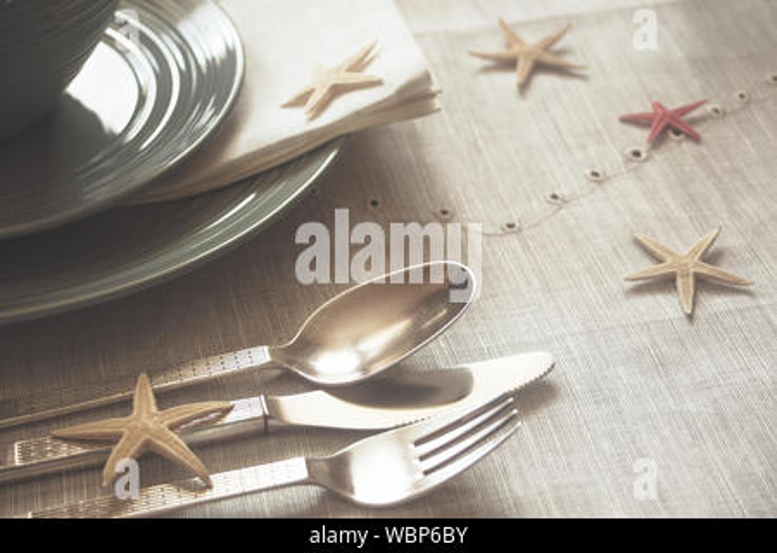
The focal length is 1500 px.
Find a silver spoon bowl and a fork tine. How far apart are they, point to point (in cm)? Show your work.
Silver spoon bowl: pixel (377, 324), depth: about 53.7 cm
Fork tine: pixel (446, 422), depth: about 49.3 cm
Difference in the image plane: about 3.9 cm
Depth difference = 53.7 - 49.3 = 4.4 cm
Distance = sqrt(difference in the image plane^2 + depth difference^2) = sqrt(3.9^2 + 4.4^2) = 5.9 cm
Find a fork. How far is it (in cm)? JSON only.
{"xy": [337, 472], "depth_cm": 49.1}
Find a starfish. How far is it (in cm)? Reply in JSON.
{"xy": [147, 431], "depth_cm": 49.0}
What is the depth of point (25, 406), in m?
0.514
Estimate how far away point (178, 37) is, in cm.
62.1
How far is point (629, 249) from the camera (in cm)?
59.0
